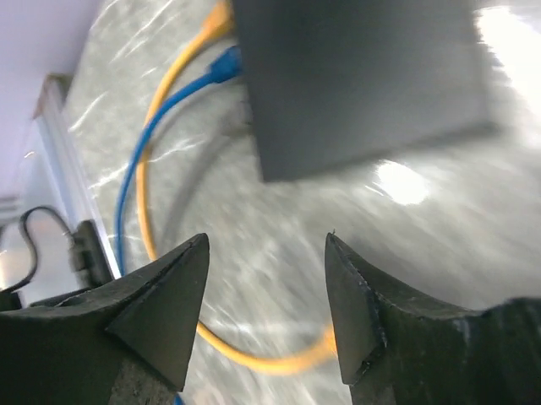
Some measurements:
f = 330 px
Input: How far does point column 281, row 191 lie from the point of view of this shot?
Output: 0.187 m
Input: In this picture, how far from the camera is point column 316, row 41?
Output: 0.135 m
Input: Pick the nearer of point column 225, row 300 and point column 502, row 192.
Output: point column 502, row 192
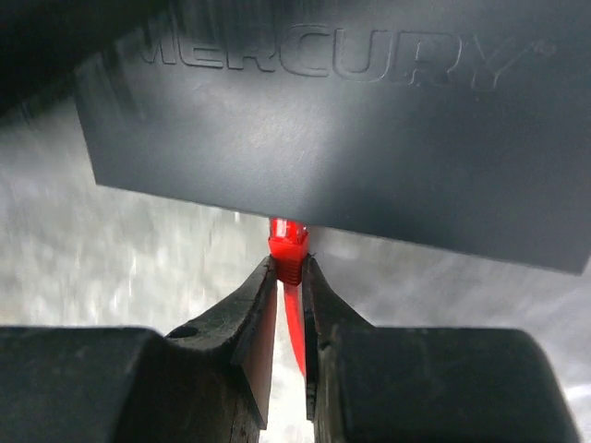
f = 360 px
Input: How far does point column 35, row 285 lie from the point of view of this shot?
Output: 0.224 m
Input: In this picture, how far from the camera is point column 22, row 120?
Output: 0.164 m
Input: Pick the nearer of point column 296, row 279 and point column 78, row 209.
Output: point column 296, row 279
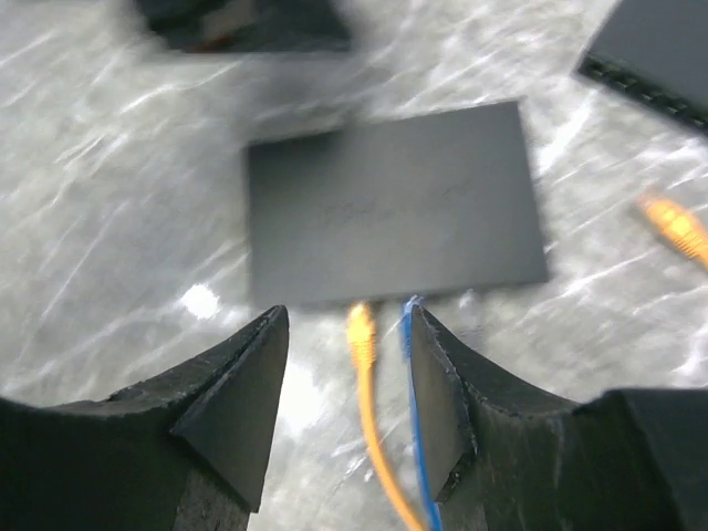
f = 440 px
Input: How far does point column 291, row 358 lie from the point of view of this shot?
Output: 0.256 m
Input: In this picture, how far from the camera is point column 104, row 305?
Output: 0.282 m
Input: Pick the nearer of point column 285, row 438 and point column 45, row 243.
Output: point column 285, row 438
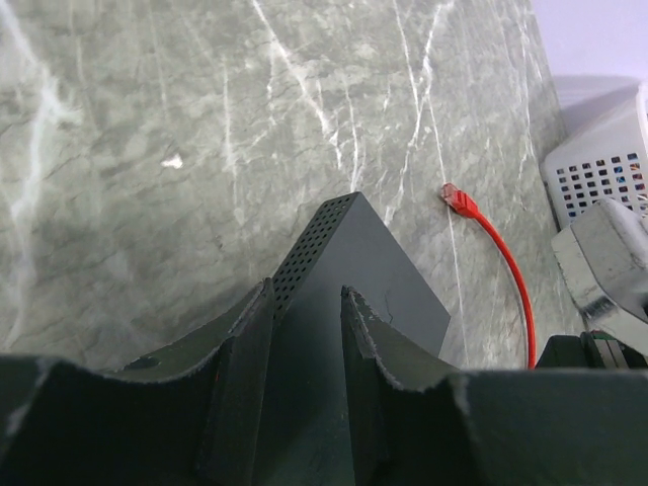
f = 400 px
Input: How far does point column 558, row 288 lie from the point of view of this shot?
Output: 0.447 m
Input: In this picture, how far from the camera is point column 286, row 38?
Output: 0.207 m
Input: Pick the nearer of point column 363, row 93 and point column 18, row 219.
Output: point column 18, row 219
